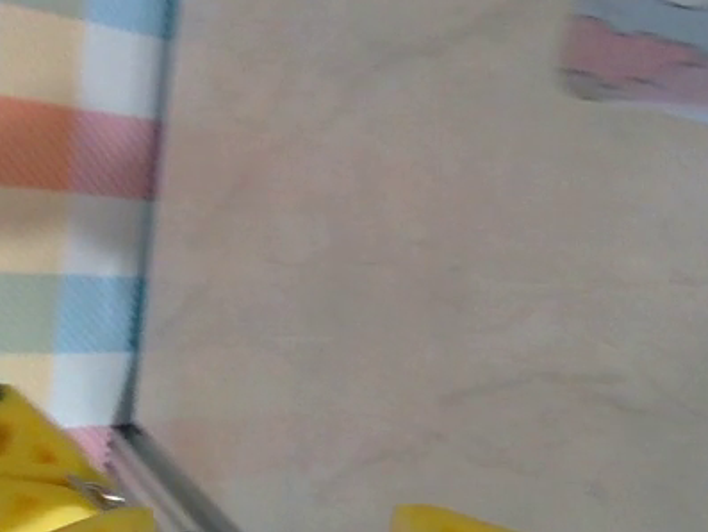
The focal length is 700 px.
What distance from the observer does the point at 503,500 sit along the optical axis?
342 mm

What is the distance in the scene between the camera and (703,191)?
0.915 feet

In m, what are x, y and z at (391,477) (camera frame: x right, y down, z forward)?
(0.021, 0.120, 0.403)

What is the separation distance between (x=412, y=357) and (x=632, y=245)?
137mm

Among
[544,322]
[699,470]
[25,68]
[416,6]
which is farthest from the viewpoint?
[25,68]

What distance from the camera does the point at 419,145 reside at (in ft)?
1.308

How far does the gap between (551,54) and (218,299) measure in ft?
1.124

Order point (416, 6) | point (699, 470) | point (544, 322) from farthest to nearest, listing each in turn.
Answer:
point (416, 6) → point (544, 322) → point (699, 470)

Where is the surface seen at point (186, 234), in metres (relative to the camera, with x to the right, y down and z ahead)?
(-0.155, -0.029, 0.636)

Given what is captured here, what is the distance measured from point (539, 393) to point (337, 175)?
0.646ft

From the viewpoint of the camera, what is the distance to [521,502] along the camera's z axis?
0.334 meters

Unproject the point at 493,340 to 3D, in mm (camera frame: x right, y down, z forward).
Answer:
(66, 36, 352)

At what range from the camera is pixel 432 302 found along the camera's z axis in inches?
15.14

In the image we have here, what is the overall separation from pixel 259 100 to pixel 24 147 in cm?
28.9

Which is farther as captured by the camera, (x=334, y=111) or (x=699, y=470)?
(x=334, y=111)

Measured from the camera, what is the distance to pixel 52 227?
700 mm

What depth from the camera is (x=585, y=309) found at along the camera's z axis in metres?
0.314

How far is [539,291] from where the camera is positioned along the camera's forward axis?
33.3cm

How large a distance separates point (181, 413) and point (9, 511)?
49.2 centimetres

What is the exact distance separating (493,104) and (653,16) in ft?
0.477

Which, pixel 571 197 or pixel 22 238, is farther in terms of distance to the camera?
pixel 22 238

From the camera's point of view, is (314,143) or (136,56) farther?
(136,56)

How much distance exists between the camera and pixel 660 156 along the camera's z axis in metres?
0.292
